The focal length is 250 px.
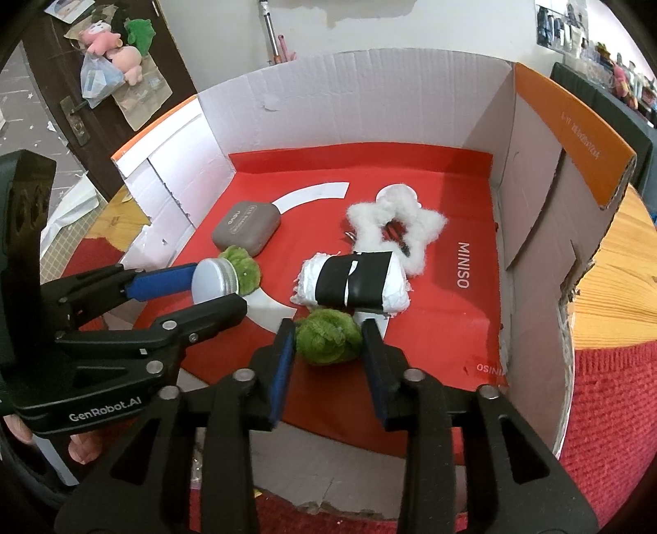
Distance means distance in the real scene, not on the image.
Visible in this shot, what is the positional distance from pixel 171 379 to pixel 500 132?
23.9cm

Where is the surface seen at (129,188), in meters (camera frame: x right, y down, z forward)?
(-0.159, -0.059, 0.152)

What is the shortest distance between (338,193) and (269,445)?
186mm

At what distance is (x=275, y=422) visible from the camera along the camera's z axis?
2.60 inches

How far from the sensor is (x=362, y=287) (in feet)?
0.420

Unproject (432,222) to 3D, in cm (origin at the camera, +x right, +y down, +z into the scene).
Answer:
(6.5, -2.4, 14.4)

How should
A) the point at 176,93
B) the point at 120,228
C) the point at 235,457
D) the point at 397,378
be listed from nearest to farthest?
1. the point at 235,457
2. the point at 397,378
3. the point at 120,228
4. the point at 176,93

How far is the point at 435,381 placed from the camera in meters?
0.071

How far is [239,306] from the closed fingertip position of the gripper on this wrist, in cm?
4.9

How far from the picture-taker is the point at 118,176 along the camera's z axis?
2.708 ft

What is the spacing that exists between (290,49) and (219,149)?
41.23 inches

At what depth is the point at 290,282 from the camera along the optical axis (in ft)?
0.541

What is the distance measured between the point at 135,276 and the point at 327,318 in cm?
12.9

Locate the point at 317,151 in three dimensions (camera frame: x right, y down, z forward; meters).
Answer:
(-0.008, -0.099, 0.212)

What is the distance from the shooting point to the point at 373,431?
0.097 metres

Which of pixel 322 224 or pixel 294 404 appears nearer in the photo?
pixel 294 404

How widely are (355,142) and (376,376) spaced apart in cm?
18.2

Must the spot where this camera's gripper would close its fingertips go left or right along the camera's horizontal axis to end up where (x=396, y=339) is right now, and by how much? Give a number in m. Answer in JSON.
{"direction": "right", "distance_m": 0.036}

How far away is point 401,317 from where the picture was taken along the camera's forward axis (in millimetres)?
131

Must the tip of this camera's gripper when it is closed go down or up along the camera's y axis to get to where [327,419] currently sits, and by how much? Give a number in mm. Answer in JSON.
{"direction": "down", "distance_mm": 40}

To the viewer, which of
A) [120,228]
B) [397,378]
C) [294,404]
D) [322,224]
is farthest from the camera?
[120,228]

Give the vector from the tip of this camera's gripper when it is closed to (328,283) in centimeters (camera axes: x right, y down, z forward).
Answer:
(0.0, -2.5, 0.6)

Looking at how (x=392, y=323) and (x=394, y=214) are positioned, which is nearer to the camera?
(x=392, y=323)

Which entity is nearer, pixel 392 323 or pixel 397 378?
pixel 397 378

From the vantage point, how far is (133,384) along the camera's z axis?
0.060 meters

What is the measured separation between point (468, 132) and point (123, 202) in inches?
21.72

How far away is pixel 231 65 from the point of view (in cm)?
96.1
